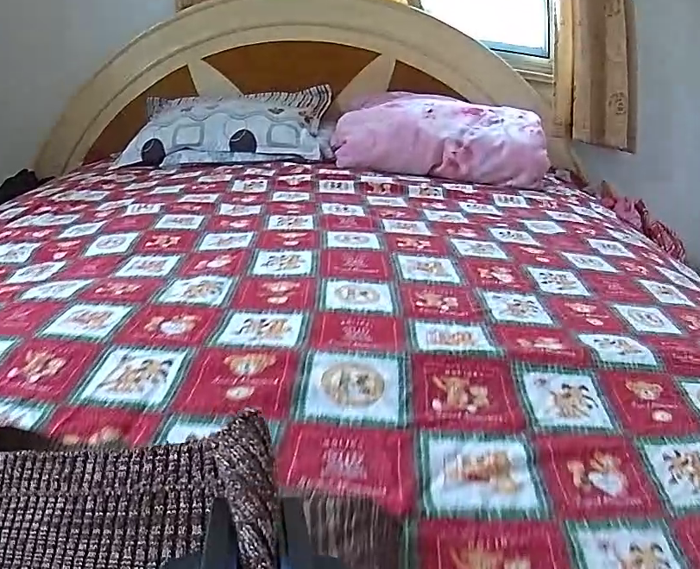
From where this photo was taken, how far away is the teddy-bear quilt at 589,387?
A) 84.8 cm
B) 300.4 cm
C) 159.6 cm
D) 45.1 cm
D
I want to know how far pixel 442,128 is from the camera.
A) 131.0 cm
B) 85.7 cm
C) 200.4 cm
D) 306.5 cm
A
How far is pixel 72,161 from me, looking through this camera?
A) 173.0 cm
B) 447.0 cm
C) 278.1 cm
A
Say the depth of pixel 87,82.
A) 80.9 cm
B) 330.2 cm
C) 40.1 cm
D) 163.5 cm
D
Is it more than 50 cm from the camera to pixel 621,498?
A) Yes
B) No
B
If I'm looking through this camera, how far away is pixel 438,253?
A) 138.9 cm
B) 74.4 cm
B
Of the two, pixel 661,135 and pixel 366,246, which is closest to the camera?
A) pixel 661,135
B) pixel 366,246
B
